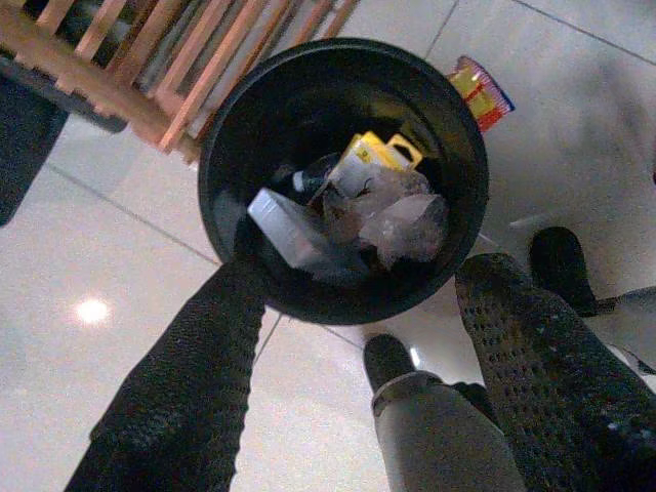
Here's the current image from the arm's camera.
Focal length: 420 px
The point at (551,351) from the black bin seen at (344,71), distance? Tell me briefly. Somewhere around 43.2 centimetres.
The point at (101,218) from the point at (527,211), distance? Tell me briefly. Somewhere around 65.0 centimetres.
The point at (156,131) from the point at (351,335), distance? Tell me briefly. Somewhere around 38.6 centimetres.
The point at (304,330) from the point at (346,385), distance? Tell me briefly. Somewhere around 10.2 centimetres.
